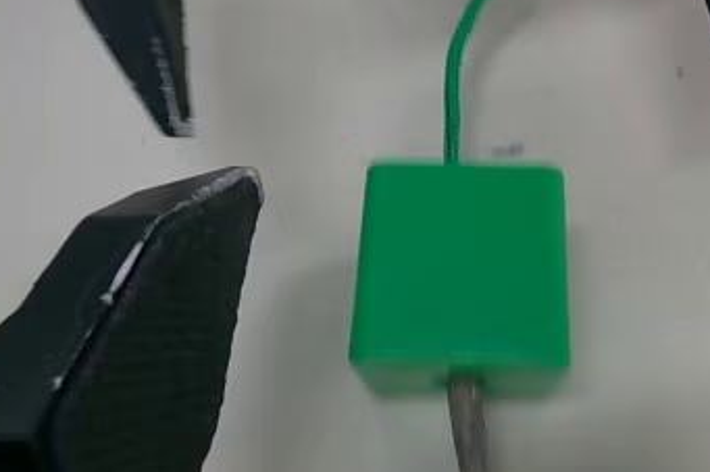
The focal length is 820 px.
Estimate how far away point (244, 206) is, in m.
0.097
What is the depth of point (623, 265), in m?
0.132
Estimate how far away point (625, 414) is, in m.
0.122
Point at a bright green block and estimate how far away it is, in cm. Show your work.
Pixel: (463, 246)
Endpoints: (460, 165), (460, 373)
Span in the image = 373 - 165 = 208 px
True span ~ 2.8 cm
Depth = focal length * true span / span in the image = 820 * 2.8 / 208 = 11.0 cm
